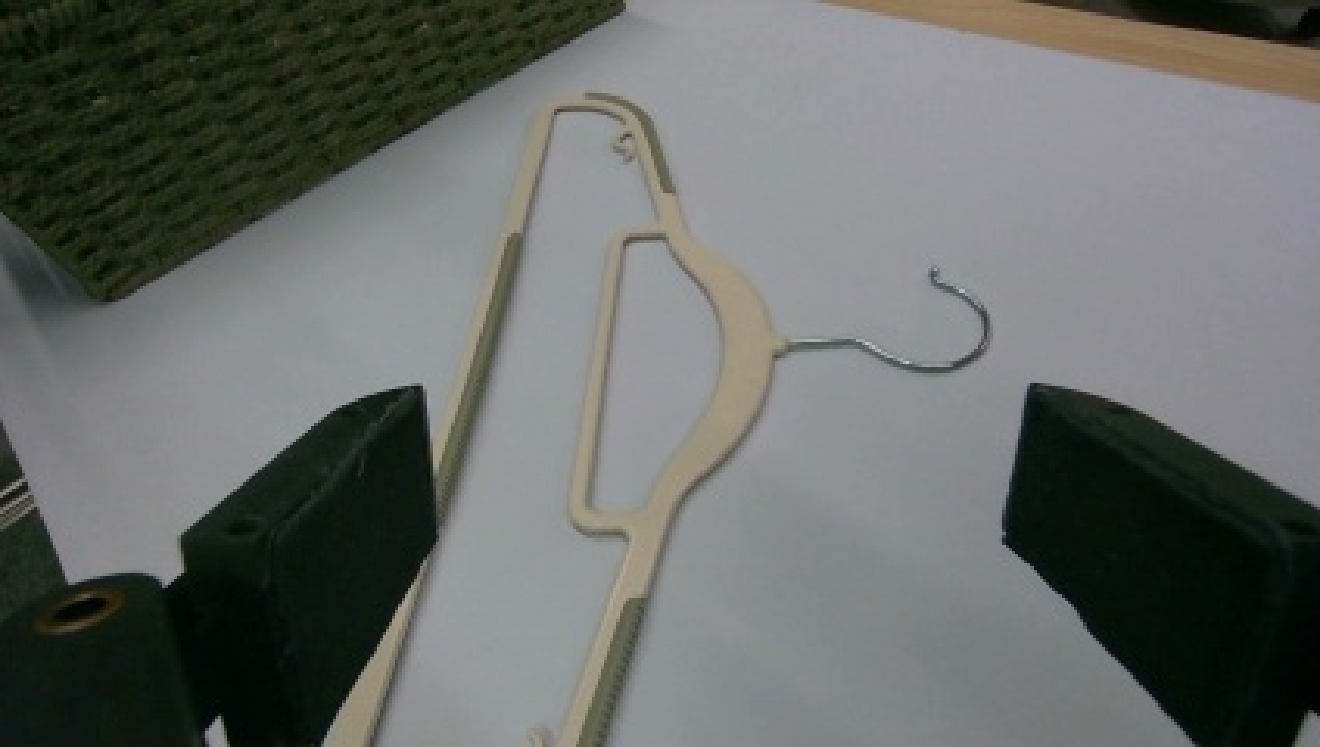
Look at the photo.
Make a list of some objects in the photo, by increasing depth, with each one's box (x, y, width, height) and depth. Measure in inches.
1. beige clothes hanger: [501, 93, 489, 654], 10.3 in
2. dark green wicker basket: [0, 0, 623, 299], 12.5 in

